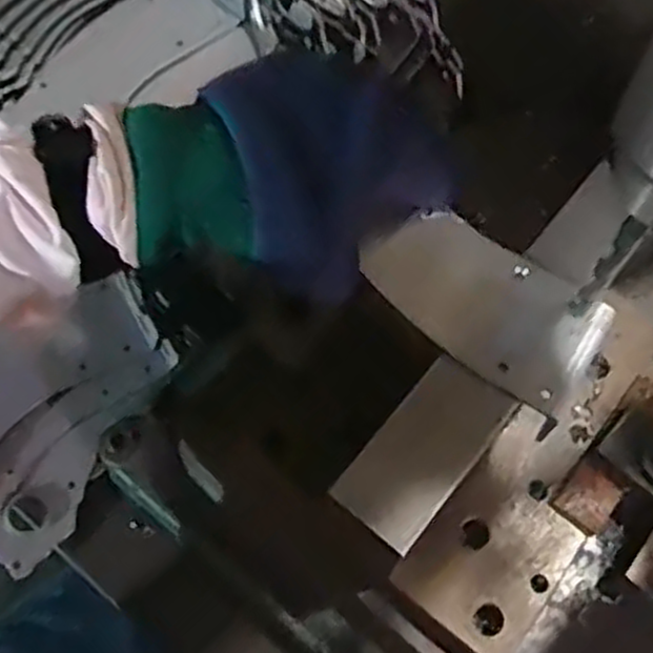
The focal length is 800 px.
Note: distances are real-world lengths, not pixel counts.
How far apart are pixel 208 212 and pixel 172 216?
15 mm

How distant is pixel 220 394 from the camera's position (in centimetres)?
47.7

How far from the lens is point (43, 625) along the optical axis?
2.079 feet

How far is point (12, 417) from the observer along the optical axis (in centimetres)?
48.9

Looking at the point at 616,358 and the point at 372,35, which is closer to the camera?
the point at 616,358

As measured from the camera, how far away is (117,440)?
47.2 cm

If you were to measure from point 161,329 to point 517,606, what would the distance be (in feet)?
0.904

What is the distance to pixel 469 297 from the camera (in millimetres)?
357

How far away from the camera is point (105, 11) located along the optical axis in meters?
0.495

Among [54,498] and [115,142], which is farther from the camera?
[54,498]

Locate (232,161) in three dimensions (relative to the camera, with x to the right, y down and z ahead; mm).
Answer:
(-39, -69, 334)

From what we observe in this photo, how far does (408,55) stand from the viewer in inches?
21.75

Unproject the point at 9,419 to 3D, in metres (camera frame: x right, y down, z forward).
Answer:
(-0.188, 0.055, 0.488)

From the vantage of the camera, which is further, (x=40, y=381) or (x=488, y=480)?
(x=40, y=381)

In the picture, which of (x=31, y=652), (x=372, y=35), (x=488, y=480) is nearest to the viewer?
(x=488, y=480)

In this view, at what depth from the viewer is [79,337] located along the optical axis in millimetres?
509

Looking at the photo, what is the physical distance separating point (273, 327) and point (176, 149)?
16.3cm

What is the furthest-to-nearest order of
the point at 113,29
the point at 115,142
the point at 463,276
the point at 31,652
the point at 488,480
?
1. the point at 31,652
2. the point at 113,29
3. the point at 488,480
4. the point at 463,276
5. the point at 115,142

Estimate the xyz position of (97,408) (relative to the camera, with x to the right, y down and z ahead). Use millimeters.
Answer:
(-145, 52, 515)

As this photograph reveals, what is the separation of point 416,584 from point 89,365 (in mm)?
248

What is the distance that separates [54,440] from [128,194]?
229 millimetres

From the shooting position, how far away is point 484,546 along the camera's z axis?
40.7cm
